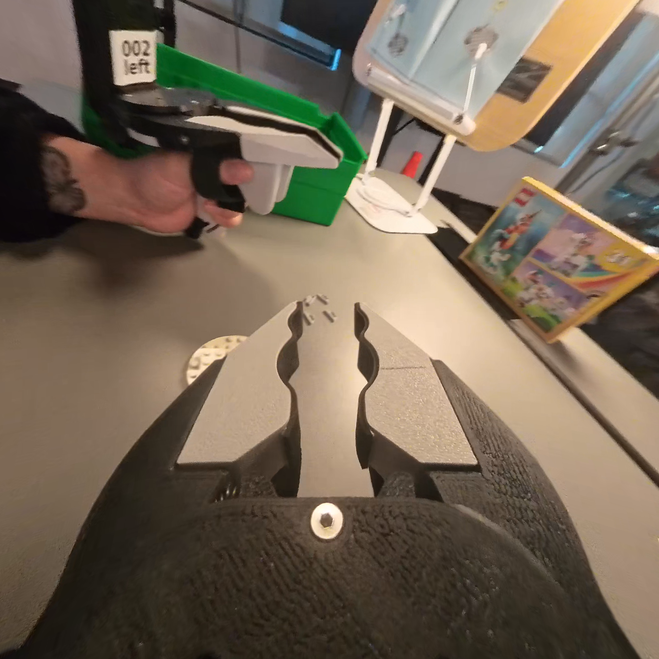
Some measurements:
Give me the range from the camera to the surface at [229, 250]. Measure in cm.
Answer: 29.6 cm
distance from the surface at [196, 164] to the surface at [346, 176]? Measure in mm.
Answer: 207 mm
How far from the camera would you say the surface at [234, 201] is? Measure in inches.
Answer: 8.7 in
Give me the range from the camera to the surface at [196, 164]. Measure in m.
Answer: 0.195 m
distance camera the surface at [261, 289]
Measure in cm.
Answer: 27.3 cm
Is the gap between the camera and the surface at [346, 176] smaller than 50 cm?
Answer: yes
